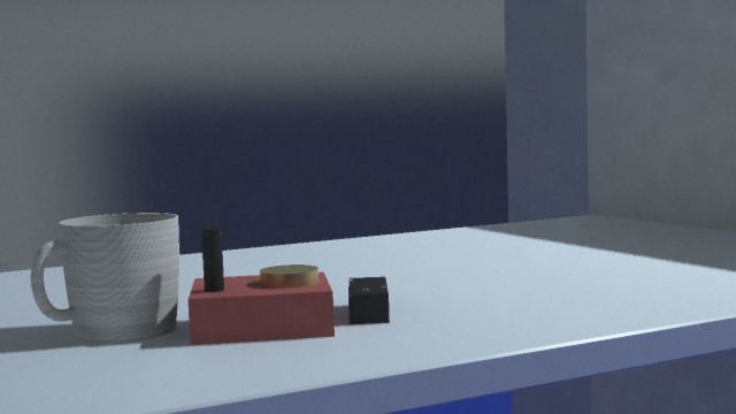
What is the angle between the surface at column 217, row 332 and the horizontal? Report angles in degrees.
90°

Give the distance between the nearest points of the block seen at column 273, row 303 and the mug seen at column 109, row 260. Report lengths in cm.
1.2cm

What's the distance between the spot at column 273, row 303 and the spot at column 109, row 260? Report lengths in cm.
13.6cm

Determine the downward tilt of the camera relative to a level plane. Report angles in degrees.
6°

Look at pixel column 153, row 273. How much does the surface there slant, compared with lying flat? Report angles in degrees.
87°

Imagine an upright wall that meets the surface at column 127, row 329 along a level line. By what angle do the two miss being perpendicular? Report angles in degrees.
82°

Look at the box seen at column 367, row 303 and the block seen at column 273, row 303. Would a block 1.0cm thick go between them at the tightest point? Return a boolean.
true

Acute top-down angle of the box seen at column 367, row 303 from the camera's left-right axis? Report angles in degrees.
89°

